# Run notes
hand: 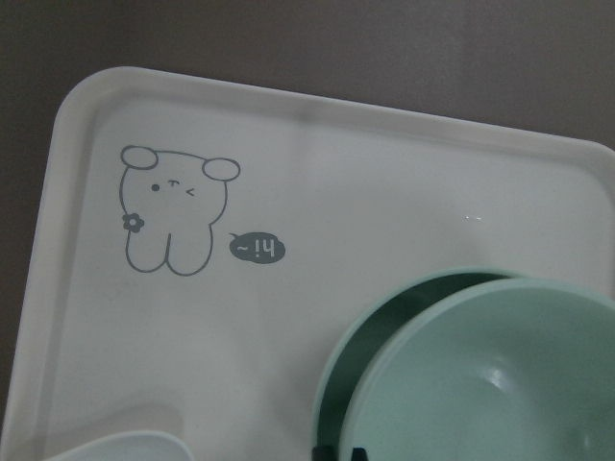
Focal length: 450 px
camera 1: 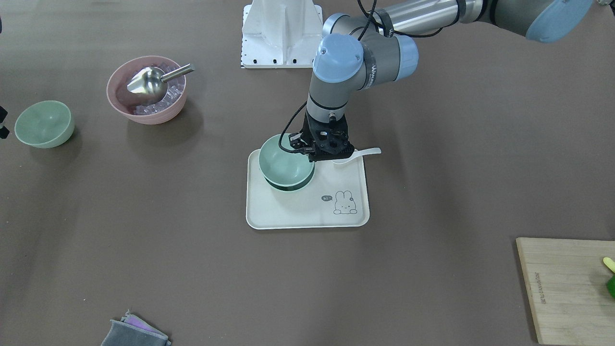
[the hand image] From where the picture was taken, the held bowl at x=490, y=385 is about 20.0cm away.
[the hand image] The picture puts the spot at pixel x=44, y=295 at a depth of 21.4cm.
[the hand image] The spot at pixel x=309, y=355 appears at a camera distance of 22.9cm.
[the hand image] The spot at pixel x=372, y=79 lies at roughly 24.2cm from the camera.
